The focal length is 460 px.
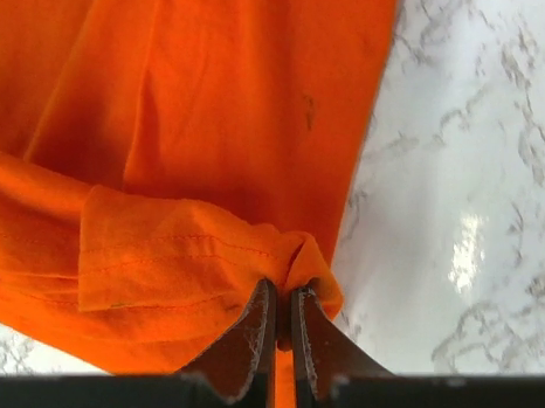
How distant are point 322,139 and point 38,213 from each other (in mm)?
114

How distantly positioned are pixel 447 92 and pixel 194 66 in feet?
0.34

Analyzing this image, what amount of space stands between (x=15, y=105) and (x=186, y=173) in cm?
9.6

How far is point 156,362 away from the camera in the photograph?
185mm

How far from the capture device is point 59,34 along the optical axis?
217 mm

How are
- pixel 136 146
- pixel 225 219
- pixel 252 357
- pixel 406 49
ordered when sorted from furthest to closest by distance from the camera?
pixel 136 146 > pixel 406 49 > pixel 225 219 > pixel 252 357

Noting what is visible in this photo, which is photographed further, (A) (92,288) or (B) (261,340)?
(A) (92,288)

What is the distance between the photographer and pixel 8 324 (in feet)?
0.66

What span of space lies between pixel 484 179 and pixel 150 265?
0.13m

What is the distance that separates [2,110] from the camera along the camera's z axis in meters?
0.23

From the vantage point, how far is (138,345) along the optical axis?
0.18m

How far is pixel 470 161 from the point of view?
175 mm

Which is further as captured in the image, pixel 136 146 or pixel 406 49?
pixel 136 146

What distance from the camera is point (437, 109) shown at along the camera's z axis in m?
0.18

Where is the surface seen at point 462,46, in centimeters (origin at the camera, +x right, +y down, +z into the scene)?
(7.2, -5.9, 17.2)

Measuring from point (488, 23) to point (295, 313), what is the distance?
0.13 m

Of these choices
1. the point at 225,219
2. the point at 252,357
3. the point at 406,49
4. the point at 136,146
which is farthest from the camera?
the point at 136,146

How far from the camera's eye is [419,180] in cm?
18.2

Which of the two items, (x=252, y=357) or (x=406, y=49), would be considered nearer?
(x=252, y=357)

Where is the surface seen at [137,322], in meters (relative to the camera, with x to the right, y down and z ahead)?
(-0.052, 0.045, 0.175)

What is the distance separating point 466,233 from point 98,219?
0.14m

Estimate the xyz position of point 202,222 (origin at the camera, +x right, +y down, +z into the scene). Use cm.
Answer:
(-2.3, 0.7, 15.6)

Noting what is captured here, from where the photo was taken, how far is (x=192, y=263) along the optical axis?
0.510 feet
